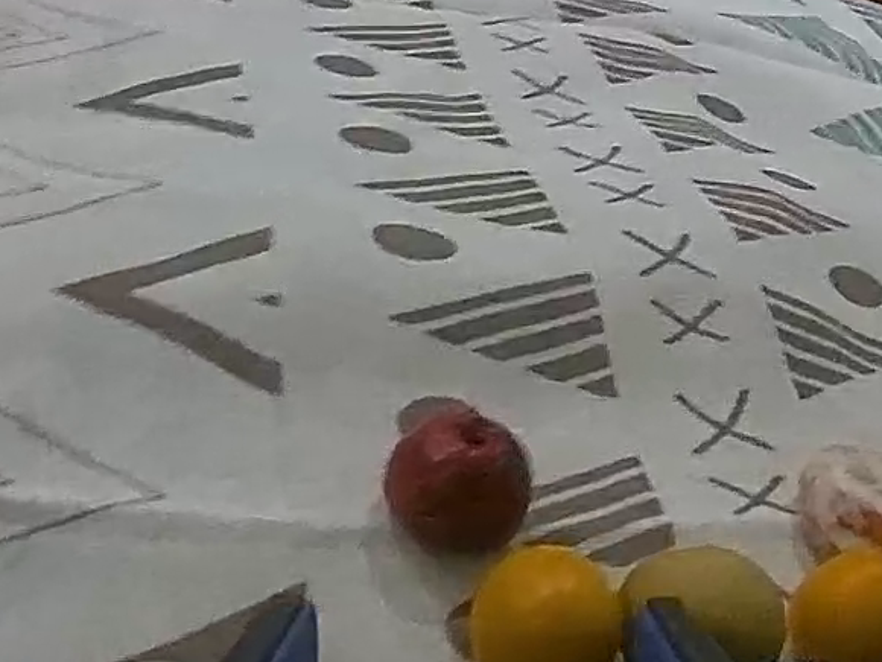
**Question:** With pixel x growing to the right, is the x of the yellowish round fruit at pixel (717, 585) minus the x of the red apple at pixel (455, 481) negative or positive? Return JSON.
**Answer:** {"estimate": "positive"}

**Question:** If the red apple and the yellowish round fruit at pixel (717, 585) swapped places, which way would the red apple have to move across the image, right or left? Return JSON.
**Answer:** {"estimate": "right"}

